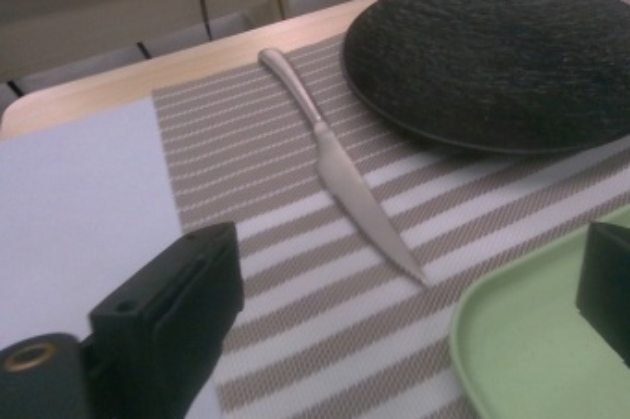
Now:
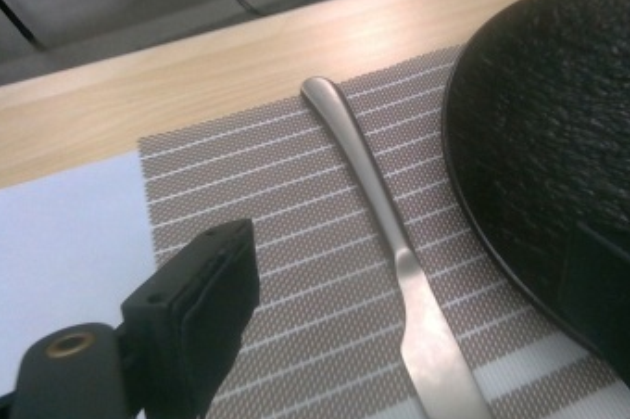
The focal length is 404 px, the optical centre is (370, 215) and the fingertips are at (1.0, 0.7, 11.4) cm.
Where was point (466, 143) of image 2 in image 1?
[355, 60]
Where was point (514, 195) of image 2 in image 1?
[386, 84]
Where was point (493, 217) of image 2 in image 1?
[370, 90]
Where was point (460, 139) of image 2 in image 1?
[352, 59]
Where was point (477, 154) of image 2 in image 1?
[362, 65]
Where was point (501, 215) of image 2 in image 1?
[375, 90]
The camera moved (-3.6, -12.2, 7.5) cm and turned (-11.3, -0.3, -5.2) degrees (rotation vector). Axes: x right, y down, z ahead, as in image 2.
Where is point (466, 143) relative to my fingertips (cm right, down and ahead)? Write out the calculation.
In image 1: (355, 60)
Lens distortion: small
Corrected for the turn = (355, 60) rotated by (11.3, 0.3, 5.2) degrees = (375, -41)
Disparity in y = -41 - 143 = -184 px
Pixels from centre = -41 - 215 = -256 px
Depth = (focal length * move down - pixels from centre * move ahead) / disparity = (404 * (-12.2) - (-256) * 7.5) / (-184) = (-4928.8 - (-1920)) / (-184) = -3008.8 / (-184) = 16.4 cm
Right of the camera = (x - centre x) * depth / focal length = (466 - 370) * 16.4 / 404 = 3.9 cm
Down from the camera = (y - centre y) * depth / focal length = (143 - 215) * 16.4 / 404 = -2.9 cm
Offset = (right, down, depth) - fingertips = (3.9, -2.9, 16.4) - (1.0, 0.7, 11.4) = (2.9, -3.6, 5.0) cm
Between the fingers? no
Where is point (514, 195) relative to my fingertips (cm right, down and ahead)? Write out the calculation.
In image 1: (386, 84)
Lens distortion: small
Corrected for the turn = (386, 84) rotated by (11.3, 0.3, 5.2) degrees = (406, -9)
Disparity in y = -9 - 195 = -204 px
Pixels from centre = -9 - 215 = -224 px
Depth = (focal length * move down - pixels from centre * move ahead) / disparity = (404 * (-12.2) - (-224) * 7.5) / (-204) = (-4928.8 - (-1680)) / (-204) = -3248.8 / (-204) = 15.9 cm
Right of the camera = (x - centre x) * depth / focal length = (514 - 370) * 15.9 / 404 = 5.7 cm
Down from the camera = (y - centre y) * depth / focal length = (195 - 215) * 15.9 / 404 = -0.8 cm
Offset = (right, down, depth) - fingertips = (5.7, -0.8, 15.9) - (1.0, 0.7, 11.4) = (4.7, -1.5, 4.5) cm
Between the fingers? no
